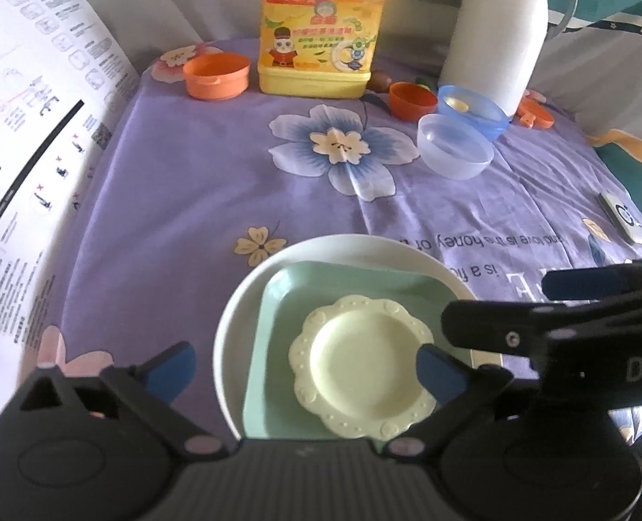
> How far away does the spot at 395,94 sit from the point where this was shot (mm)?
418mm
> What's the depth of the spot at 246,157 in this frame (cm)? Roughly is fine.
34cm
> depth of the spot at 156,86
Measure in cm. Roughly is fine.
41cm
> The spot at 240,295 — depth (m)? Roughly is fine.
0.22m
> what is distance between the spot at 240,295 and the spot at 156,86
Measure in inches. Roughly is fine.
15in
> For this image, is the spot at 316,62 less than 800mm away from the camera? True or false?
True
